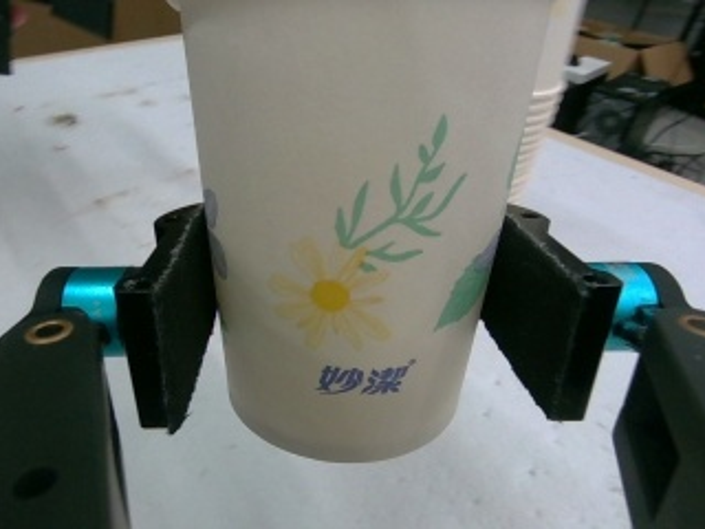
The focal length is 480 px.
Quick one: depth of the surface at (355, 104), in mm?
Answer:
68mm
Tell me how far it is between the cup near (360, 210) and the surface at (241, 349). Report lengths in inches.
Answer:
1.6in
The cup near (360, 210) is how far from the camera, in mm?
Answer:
75mm
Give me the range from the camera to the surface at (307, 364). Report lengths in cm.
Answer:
8.8cm
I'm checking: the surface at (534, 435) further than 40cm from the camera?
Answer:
no
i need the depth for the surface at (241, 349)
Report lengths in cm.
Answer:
9.5cm
